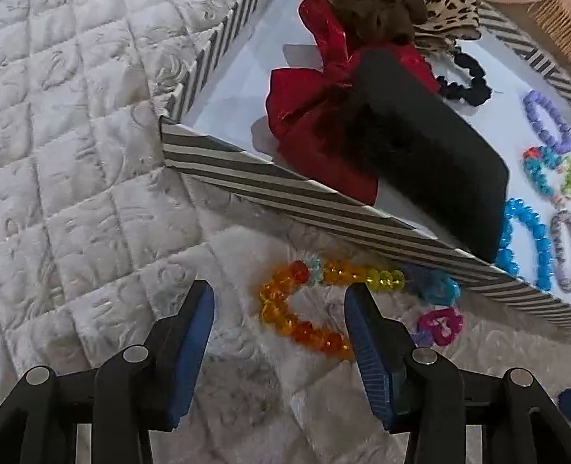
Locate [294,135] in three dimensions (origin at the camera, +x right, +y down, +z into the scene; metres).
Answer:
(0.004, -0.038, 0.132)

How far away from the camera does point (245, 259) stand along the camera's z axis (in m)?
0.131

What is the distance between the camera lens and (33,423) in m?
0.050

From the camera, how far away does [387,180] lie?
0.146 meters

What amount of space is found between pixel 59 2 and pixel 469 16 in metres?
0.264

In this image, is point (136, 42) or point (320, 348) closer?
point (320, 348)

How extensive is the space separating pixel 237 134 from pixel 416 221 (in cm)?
9.2

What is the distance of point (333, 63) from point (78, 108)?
12.0 cm

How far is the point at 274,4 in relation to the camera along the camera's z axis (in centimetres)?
17.4

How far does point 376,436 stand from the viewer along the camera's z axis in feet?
0.402

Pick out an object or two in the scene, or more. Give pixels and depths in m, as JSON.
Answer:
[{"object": "black pouch", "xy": [426, 159], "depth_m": 0.127}, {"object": "striped tray", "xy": [315, 200], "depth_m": 0.115}]

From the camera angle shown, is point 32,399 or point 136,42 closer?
point 32,399

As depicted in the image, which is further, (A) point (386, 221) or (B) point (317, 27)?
(B) point (317, 27)

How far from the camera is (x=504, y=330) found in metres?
0.157

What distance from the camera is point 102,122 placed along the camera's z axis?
131 millimetres

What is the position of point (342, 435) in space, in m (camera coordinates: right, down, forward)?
(0.023, 0.082, 0.119)

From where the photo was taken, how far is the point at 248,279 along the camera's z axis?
129 millimetres

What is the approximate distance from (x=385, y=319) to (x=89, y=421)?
0.087 m
